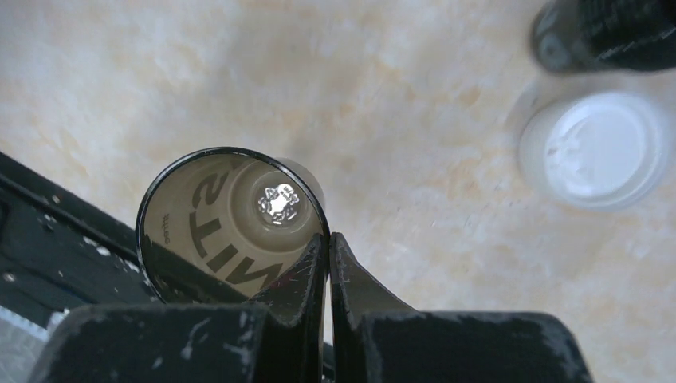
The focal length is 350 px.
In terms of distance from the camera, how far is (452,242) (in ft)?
1.086

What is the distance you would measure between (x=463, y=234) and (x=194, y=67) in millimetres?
296

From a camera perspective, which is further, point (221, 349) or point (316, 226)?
point (316, 226)

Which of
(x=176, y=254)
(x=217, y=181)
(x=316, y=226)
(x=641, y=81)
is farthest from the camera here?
(x=641, y=81)

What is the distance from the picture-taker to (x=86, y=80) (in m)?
0.320

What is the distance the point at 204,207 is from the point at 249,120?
0.155m

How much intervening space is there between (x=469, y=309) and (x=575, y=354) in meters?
0.344

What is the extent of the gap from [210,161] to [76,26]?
0.888 feet

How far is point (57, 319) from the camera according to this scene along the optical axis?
356 mm

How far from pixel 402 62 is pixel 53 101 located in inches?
13.02

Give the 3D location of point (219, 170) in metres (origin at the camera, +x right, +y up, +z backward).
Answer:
(-0.062, 0.012, -0.180)

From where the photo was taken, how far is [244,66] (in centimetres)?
31.2

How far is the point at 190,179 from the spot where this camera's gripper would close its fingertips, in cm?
7.3

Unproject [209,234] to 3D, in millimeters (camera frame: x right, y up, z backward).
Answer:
(-70, -22, -187)

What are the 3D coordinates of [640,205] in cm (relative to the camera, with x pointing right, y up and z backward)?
(28.2, -1.1, -31.7)

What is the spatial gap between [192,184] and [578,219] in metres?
0.336

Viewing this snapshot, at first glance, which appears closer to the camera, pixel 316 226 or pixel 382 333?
pixel 382 333

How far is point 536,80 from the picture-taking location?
303 mm

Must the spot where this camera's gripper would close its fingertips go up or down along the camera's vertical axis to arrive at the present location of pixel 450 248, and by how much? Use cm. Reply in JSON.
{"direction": "down", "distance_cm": 3.2}

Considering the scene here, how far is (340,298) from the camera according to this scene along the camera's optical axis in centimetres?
8.1

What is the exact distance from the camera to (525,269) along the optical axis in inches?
13.09

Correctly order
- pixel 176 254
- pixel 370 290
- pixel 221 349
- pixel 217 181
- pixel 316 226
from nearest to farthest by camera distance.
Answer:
pixel 221 349 → pixel 370 290 → pixel 176 254 → pixel 217 181 → pixel 316 226

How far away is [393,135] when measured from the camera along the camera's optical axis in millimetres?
316

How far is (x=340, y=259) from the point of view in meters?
0.110

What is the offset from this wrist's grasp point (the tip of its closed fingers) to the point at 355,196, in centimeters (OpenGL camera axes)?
(2.1, 1.8, -17.9)

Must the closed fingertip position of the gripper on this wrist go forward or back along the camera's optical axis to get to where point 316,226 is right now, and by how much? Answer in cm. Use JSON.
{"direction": "forward", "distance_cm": 6.7}
